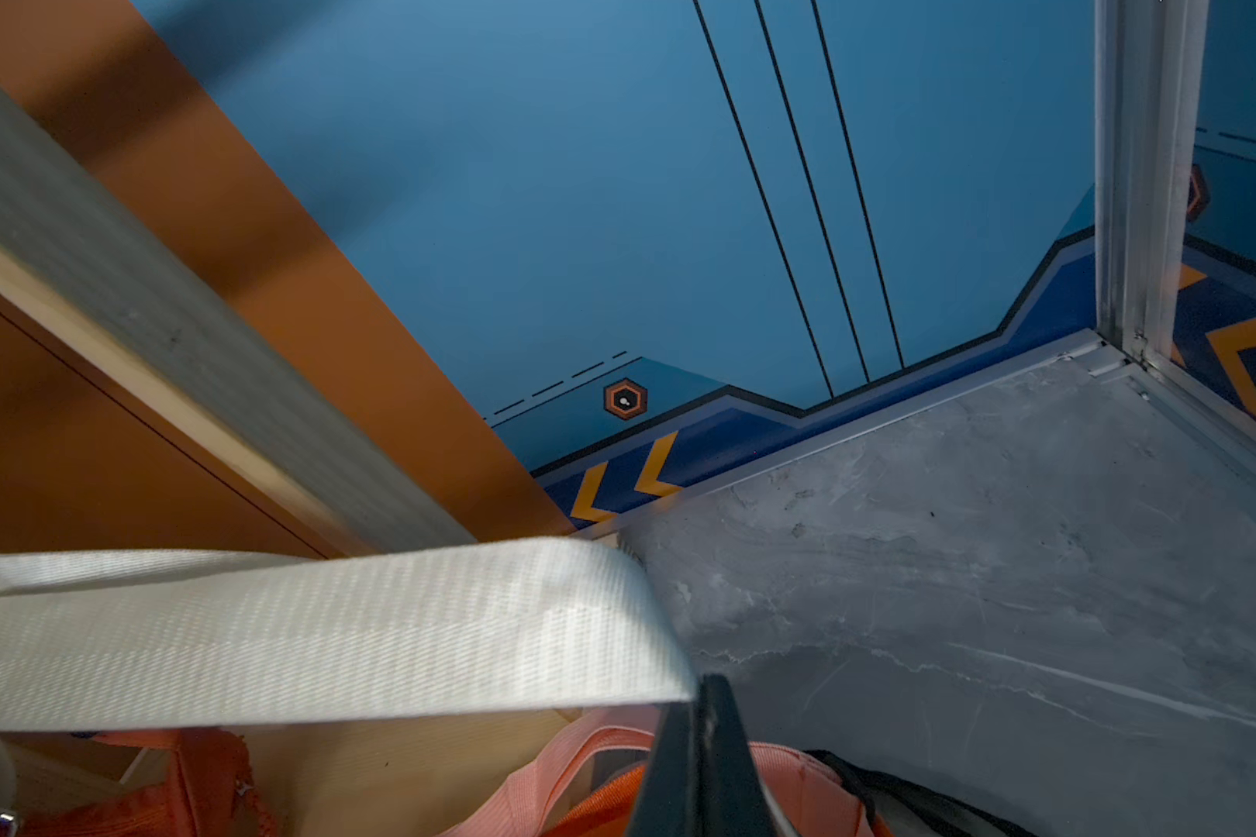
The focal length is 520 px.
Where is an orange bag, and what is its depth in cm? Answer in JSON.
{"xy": [150, 836], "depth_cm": 42.5}
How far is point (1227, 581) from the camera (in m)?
0.299
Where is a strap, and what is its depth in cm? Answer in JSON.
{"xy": [527, 623], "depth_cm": 10.8}
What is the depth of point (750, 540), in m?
0.469
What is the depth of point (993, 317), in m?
0.493
